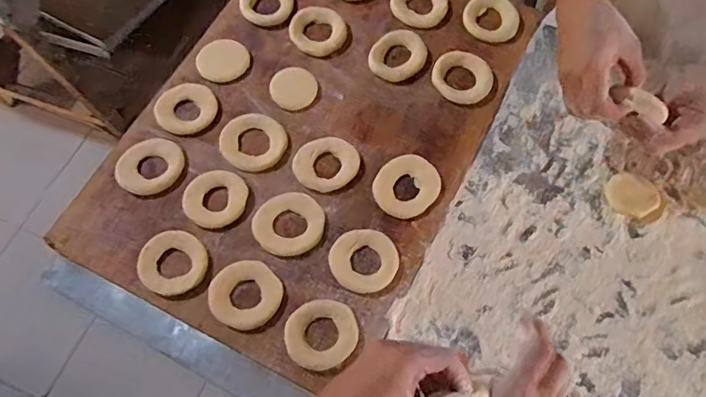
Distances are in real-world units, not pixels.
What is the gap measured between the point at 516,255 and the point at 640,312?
149 millimetres

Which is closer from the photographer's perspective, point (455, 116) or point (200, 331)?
point (200, 331)

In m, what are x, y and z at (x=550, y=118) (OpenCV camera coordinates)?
(0.269, -0.110, 0.661)

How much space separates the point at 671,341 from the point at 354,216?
38.9 cm

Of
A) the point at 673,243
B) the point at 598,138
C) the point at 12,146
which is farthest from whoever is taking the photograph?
the point at 12,146

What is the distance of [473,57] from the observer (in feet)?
2.292

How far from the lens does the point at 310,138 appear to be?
67.8 cm

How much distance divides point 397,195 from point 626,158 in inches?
11.92

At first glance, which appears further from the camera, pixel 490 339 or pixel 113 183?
pixel 113 183

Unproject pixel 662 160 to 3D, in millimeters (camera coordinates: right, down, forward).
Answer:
(399, -49, 616)

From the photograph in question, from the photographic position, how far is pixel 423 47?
0.707 meters

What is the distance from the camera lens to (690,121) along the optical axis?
0.531 meters

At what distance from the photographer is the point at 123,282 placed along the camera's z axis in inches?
24.19

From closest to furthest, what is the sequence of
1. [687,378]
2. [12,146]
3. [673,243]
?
1. [687,378]
2. [673,243]
3. [12,146]

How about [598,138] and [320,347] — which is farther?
[598,138]

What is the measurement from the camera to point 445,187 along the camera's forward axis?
629 millimetres

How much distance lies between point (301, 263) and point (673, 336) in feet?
1.417

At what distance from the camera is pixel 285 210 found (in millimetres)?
632

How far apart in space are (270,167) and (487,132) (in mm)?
293

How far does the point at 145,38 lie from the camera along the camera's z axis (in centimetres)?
187.3

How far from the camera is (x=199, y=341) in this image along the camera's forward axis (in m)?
0.584

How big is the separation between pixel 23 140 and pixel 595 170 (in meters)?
2.020

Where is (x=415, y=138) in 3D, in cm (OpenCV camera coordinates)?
(8.3, -8.0, 65.8)
